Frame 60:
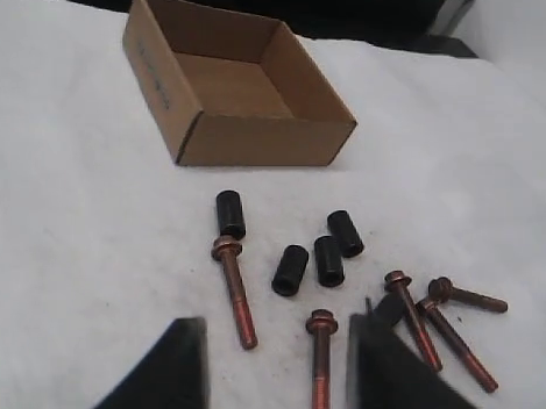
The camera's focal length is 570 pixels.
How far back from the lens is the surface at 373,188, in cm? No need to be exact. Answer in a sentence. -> Seen from the camera, the surface at 373,188 lies at a depth of 49 centimetres.
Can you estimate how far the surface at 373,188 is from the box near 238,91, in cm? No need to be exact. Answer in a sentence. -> distance from the box near 238,91 to the surface at 373,188 is roughly 15 centimetres
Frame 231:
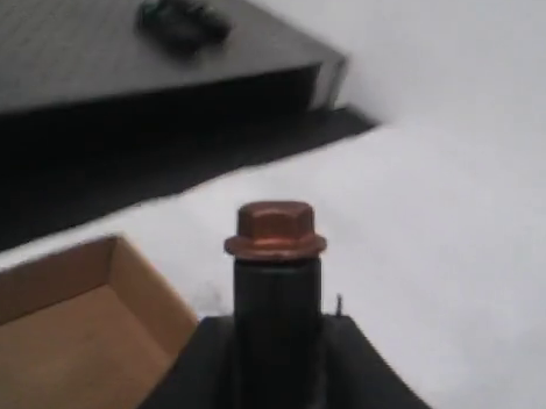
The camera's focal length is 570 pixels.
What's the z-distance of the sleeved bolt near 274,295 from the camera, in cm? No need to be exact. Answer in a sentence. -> The sleeved bolt near 274,295 has a depth from the camera of 10 centimetres.
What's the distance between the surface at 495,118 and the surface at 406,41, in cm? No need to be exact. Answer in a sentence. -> The distance separating the surface at 495,118 and the surface at 406,41 is roughly 14 centimetres.
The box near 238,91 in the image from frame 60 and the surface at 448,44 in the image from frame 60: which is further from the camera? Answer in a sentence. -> From the camera's viewpoint, the farther of the box near 238,91 in the image from frame 60 and the surface at 448,44 in the image from frame 60 is the surface at 448,44 in the image from frame 60.
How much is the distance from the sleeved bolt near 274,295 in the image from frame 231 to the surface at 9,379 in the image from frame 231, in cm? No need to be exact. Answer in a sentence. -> A straight line from the sleeved bolt near 274,295 in the image from frame 231 to the surface at 9,379 in the image from frame 231 would be 30 centimetres long.
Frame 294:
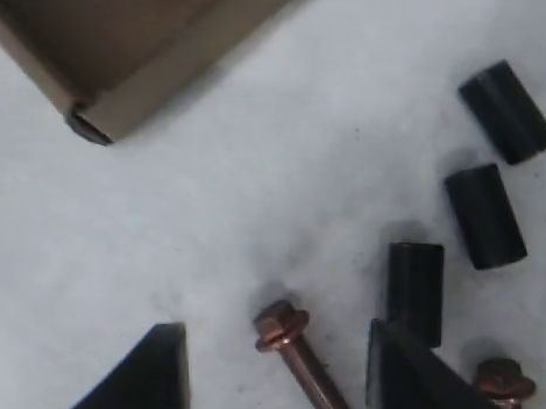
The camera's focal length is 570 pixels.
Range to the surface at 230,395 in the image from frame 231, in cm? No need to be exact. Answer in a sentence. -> The camera sees the surface at 230,395 in the image from frame 231 at a depth of 10 centimetres.
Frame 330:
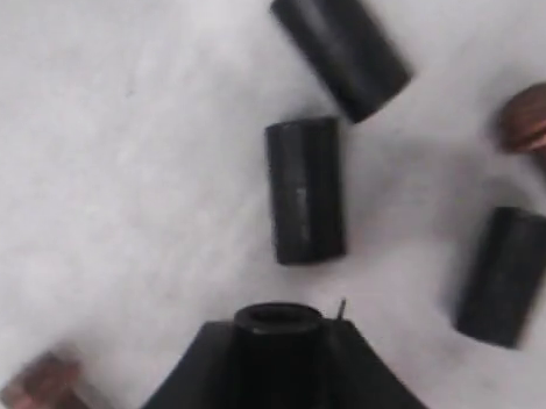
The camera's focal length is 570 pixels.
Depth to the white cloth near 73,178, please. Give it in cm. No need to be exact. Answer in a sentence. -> As far as I can tell, the white cloth near 73,178 is 16 centimetres from the camera.
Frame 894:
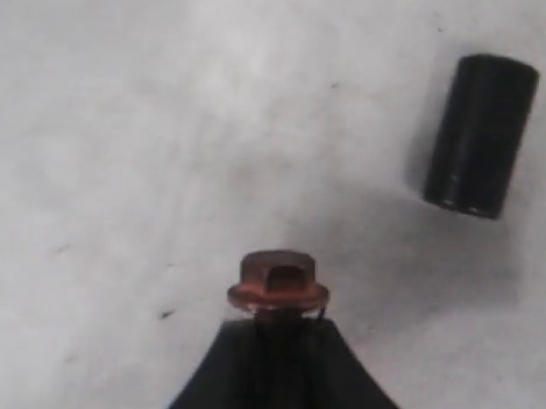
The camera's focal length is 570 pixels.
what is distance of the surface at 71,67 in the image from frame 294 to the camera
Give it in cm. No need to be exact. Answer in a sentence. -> Looking through the camera, the surface at 71,67 in the image from frame 294 is about 20 centimetres away.
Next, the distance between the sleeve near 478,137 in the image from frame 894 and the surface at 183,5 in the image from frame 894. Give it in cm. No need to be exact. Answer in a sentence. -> Going straight from the sleeve near 478,137 in the image from frame 894 to the surface at 183,5 in the image from frame 894 covers 7 centimetres.
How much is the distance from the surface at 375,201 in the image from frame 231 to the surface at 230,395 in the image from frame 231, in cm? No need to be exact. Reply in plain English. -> Straight-line distance, the surface at 375,201 in the image from frame 231 to the surface at 230,395 in the image from frame 231: 51 centimetres.
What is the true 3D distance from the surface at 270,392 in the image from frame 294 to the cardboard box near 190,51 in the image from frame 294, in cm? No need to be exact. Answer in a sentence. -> distance from the surface at 270,392 in the image from frame 294 to the cardboard box near 190,51 in the image from frame 294 is roughly 12 centimetres
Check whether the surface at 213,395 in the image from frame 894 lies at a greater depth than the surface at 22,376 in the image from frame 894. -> Nope
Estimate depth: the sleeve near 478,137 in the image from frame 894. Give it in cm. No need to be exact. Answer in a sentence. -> The camera is separated from the sleeve near 478,137 in the image from frame 894 by 13 centimetres.
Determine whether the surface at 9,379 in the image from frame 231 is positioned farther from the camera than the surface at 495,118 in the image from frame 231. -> Nope
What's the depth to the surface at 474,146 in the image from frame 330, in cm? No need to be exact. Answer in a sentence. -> The surface at 474,146 in the image from frame 330 appears at a camera distance of 17 centimetres.
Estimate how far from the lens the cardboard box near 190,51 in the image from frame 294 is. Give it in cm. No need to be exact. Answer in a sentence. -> The cardboard box near 190,51 in the image from frame 294 lies at roughly 19 centimetres from the camera.
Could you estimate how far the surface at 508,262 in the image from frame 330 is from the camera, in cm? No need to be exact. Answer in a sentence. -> The picture puts the surface at 508,262 in the image from frame 330 at a depth of 15 centimetres.
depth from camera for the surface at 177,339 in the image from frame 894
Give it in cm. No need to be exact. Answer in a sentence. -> The z-distance from the camera to the surface at 177,339 in the image from frame 894 is 14 centimetres.
